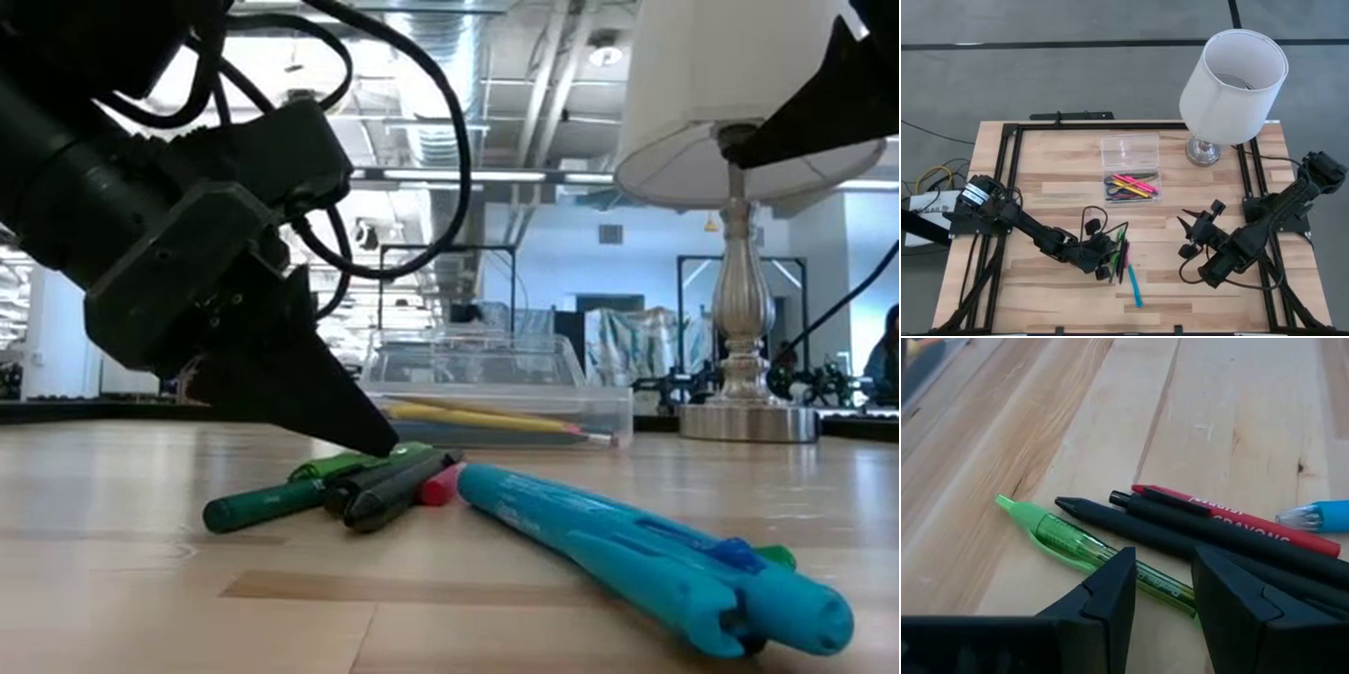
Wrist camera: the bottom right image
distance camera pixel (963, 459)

Maybe 15.2 centimetres.

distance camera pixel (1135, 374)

Maybe 18.3 centimetres.

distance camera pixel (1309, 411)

Maybe 15.9 centimetres.

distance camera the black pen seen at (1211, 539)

Maybe 11.8 centimetres.

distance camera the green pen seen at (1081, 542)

Maybe 11.8 centimetres.

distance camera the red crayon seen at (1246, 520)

Maybe 11.8 centimetres.

